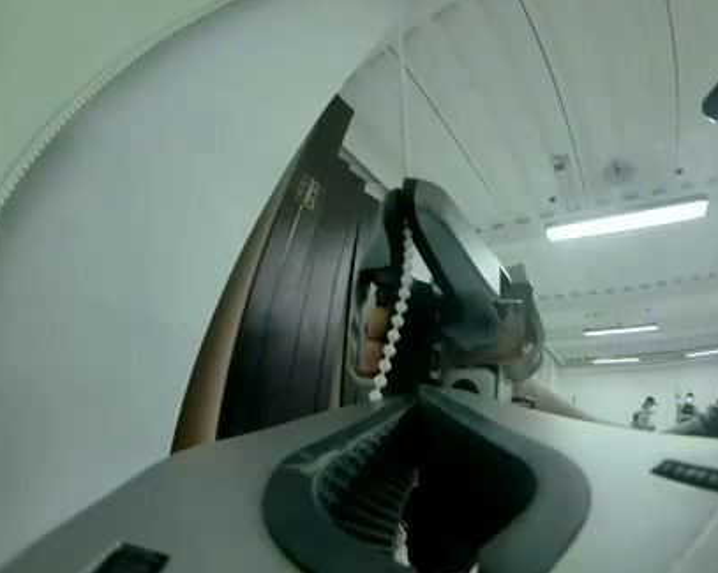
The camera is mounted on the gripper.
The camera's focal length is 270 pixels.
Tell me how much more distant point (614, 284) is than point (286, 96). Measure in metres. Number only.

2.10

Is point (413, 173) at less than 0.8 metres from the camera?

no

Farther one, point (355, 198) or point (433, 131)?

point (433, 131)

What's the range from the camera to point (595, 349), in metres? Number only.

4.31

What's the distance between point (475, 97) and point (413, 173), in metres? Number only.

0.82

